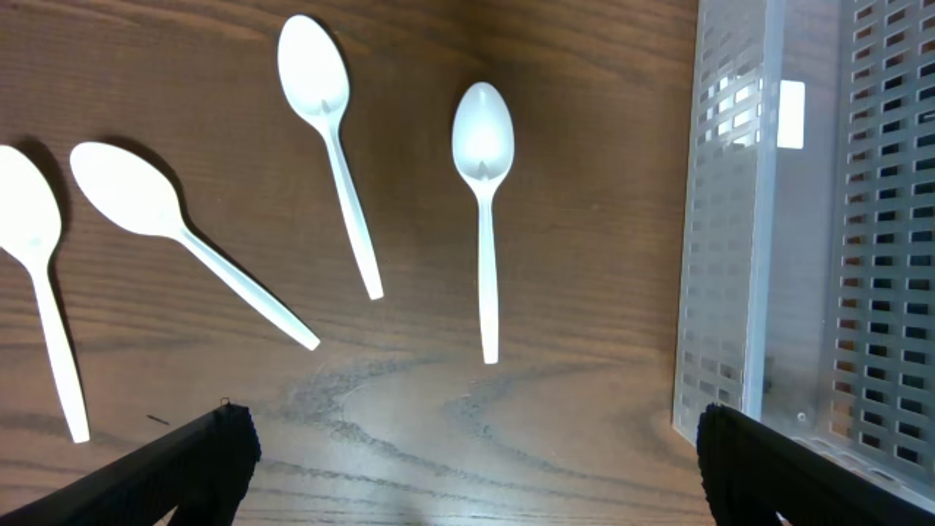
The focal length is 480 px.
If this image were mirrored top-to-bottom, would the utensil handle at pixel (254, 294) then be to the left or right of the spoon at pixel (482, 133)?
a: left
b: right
a
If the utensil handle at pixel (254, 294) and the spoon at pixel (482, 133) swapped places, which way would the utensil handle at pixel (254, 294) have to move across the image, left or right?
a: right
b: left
a
